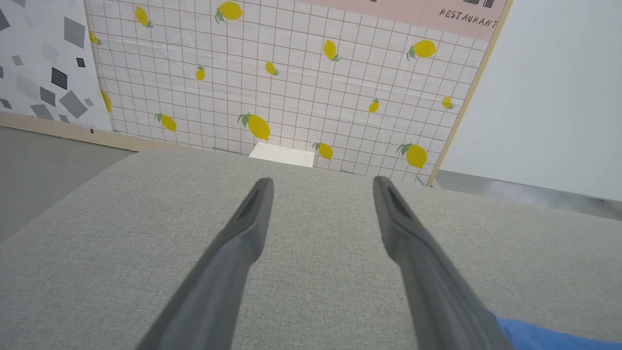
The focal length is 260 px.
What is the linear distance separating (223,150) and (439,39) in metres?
0.831

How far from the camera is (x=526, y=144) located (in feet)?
3.523

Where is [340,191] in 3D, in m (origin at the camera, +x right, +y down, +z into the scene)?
(0.045, 0.025, 0.385)

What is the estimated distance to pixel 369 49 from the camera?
76.4 centimetres

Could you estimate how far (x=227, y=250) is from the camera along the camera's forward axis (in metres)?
0.073

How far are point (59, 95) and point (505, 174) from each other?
1925 mm

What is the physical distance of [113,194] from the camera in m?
0.318

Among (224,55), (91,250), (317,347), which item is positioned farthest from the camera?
(224,55)

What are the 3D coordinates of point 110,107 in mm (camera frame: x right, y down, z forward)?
(-765, -259, 938)

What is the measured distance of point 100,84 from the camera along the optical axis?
0.890 metres

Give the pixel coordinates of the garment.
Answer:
(563,345)

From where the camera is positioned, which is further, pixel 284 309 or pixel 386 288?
pixel 386 288

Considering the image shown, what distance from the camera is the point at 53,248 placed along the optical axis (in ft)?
0.784

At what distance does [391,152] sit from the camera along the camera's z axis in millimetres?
943

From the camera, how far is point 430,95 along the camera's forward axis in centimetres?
82.3

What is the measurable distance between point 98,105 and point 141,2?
0.438 metres

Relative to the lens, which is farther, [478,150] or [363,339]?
[478,150]

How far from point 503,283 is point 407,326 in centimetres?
13.9
